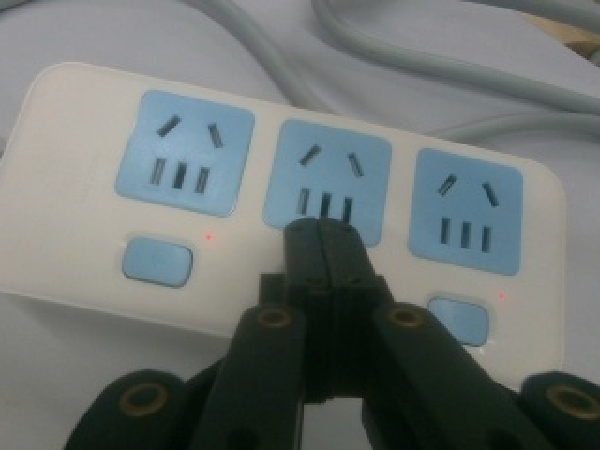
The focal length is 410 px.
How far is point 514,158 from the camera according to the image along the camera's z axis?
0.13 metres

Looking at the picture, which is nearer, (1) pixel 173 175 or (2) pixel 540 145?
(1) pixel 173 175

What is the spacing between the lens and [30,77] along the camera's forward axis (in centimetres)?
14.6

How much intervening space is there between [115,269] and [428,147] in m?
0.10

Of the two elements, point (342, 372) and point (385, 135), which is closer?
point (342, 372)

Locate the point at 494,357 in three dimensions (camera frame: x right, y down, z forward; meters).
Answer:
(0.053, 0.036, 0.114)

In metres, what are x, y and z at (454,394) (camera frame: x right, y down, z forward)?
(0.020, 0.023, 0.055)

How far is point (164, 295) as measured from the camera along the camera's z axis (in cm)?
10.6

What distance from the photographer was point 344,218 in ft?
0.39

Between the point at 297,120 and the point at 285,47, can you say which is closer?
the point at 297,120

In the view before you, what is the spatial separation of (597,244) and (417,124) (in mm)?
82

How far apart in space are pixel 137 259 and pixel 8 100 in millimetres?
91

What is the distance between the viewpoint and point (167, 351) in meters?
0.13

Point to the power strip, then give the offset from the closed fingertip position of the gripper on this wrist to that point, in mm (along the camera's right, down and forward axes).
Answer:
(70,254), offset (-64, 1, -7)

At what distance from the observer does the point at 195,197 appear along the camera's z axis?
113 millimetres

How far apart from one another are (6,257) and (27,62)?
0.09 metres

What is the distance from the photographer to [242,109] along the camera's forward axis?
0.397 ft

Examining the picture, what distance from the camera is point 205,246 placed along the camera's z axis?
0.362 feet
